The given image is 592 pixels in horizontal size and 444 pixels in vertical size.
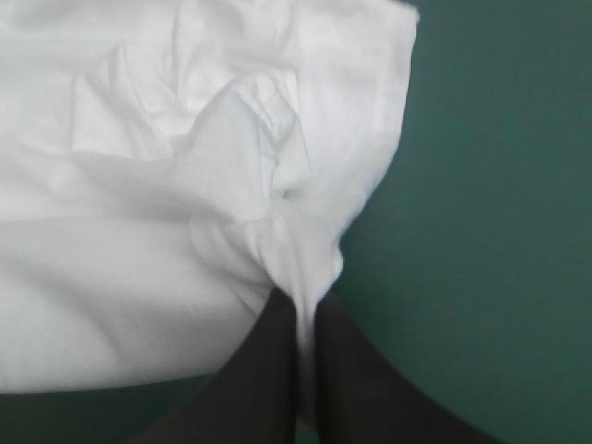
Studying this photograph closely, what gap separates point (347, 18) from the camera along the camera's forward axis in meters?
0.258

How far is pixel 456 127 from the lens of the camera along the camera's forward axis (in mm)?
256

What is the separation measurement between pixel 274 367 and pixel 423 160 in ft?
0.646

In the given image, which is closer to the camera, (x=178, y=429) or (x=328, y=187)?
(x=178, y=429)

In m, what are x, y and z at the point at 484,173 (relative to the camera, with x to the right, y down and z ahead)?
(0.104, -0.015, 0.253)

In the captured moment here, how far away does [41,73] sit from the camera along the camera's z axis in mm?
252

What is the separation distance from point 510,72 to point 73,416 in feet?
1.003

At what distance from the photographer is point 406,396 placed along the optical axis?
0.071 metres

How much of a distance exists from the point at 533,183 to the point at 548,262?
0.043 m

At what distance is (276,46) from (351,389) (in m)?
0.211

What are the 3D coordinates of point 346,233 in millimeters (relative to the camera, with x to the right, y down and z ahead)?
(29, 18, 255)

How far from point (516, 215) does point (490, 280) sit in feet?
0.125

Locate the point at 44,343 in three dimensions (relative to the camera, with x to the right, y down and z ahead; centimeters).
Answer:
(-10.8, 6.2, 19.9)

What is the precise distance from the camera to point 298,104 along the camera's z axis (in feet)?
0.793

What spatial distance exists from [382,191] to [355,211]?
0.022 meters

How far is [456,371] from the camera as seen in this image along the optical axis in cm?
24.5

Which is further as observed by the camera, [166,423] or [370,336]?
[370,336]

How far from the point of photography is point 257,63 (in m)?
0.248

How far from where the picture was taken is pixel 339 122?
24.8 centimetres

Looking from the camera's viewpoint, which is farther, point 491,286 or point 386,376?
point 491,286

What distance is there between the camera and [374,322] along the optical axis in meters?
0.250
